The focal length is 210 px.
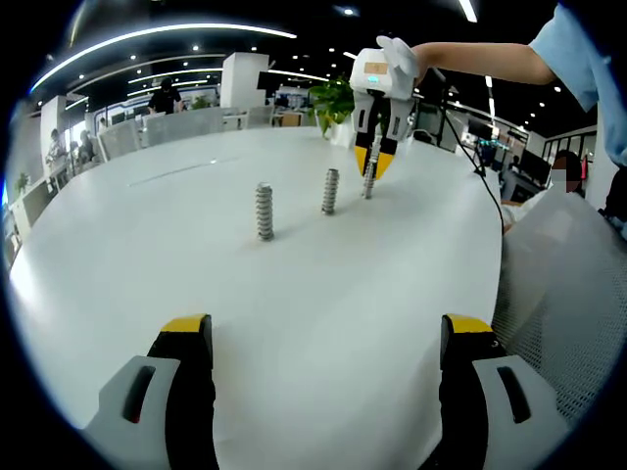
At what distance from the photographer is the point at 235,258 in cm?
18.3

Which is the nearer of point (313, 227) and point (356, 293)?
point (356, 293)

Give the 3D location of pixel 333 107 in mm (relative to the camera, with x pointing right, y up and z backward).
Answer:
(40, 417, -625)

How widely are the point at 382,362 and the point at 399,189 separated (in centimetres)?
34.2

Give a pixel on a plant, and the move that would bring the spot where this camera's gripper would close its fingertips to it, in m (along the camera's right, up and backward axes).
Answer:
(333, 98), offset (0.037, 0.510, -0.502)

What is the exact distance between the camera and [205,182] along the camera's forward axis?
335 mm

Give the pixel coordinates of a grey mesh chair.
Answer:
(568, 284)

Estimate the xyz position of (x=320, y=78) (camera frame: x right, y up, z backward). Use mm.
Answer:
(-34, 4479, -5024)

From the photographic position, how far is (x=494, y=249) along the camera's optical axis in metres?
0.236

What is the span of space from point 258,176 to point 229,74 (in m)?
5.538

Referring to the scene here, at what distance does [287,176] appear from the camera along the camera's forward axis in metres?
0.379

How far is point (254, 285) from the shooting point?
15.9 centimetres

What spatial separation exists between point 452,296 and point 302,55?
6.469 metres

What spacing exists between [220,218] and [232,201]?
0.050 metres

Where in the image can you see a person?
[168, 96]

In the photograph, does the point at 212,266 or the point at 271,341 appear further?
the point at 212,266

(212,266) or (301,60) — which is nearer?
(212,266)

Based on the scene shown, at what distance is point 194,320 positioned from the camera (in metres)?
0.084

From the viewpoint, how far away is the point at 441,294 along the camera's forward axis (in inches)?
6.47

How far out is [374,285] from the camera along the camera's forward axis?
6.75 inches
